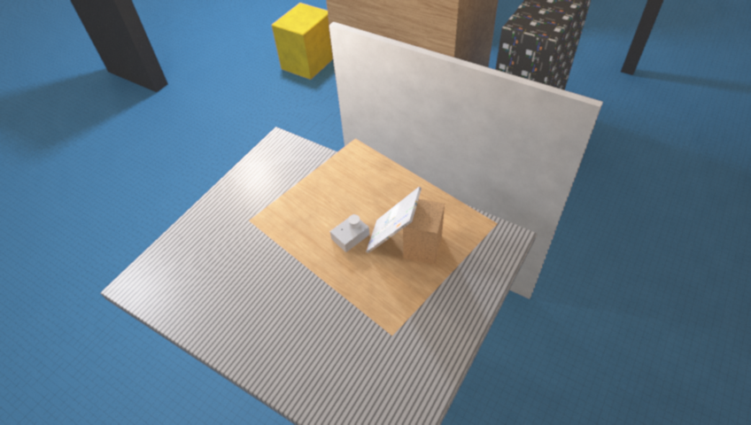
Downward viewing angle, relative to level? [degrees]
roughly 51°
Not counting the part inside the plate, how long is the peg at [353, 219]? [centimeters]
roughly 1.8 cm
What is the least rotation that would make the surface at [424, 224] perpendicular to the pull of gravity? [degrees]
roughly 0°
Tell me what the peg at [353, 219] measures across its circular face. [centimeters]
roughly 2.5 cm
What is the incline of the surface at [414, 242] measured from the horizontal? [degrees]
roughly 90°
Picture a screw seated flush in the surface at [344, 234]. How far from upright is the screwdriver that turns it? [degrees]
roughly 0°
